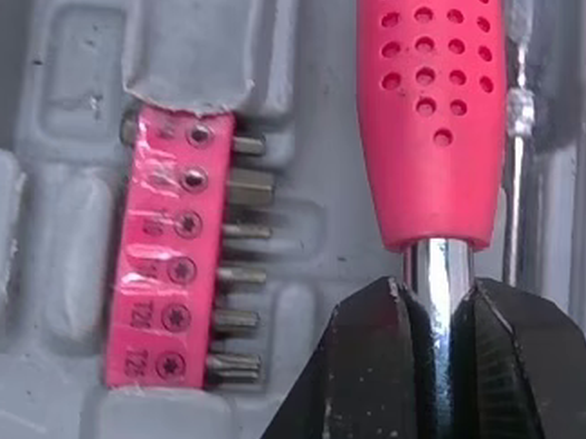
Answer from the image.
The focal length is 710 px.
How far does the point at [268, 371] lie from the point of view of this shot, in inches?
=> It's roughly 4.8 inches from the lens.
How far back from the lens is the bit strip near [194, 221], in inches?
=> Roughly 4.7 inches from the viewpoint.
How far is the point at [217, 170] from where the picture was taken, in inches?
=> It's about 4.8 inches away.
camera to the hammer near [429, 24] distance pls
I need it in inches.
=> 3.9 inches.
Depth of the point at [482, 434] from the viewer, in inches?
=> The camera is 3.1 inches from the point at [482, 434].
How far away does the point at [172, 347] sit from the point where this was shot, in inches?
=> The depth is 4.6 inches.
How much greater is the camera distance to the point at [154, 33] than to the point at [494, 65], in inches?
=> About 0.9 inches.
